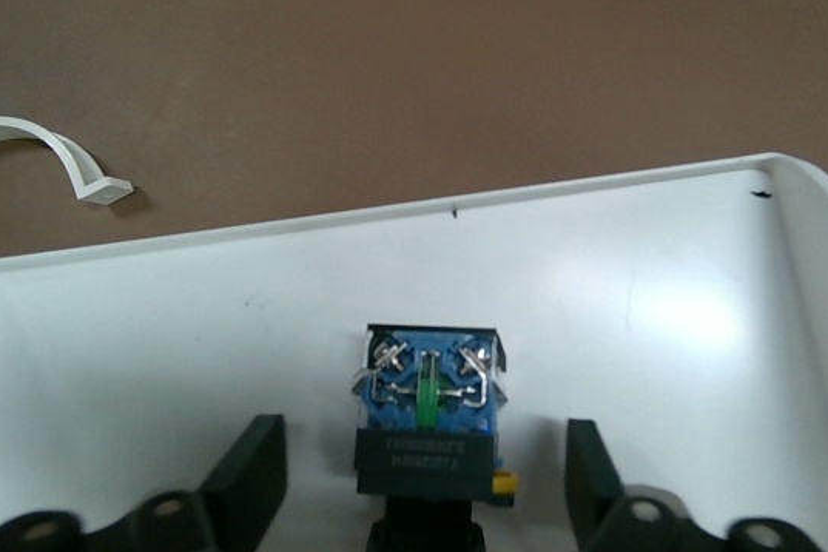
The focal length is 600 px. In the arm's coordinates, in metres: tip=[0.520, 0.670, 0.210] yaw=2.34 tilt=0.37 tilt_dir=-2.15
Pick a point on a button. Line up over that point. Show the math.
Button: pixel (430, 427)
Where the gripper would land: (430, 440)
Error right in the picture ≈ 0.003 m
Error up in the picture ≈ 0.004 m
Picture right, in the arm's axes = (cos(yaw), sin(yaw)) = (cos(2.34), sin(2.34)) = (-0.696, 0.718)
Picture up, in the arm's axes = (-sin(yaw), cos(yaw)) = (-0.718, -0.696)
Move = error right × picture right + error up × picture up = 0.003 × (-0.696, 0.718) + 0.004 × (-0.718, -0.696) = (-0.005, -0.001) m
Target = tip + move = (0.520, 0.670) + (-0.005, -0.001) = (0.515, 0.669) m
Distance to move = √((-0.005)² + (-0.001)²) = 0.005 m
Already lined up (within 0.02 m)? 0.005 < 0.02, so yes
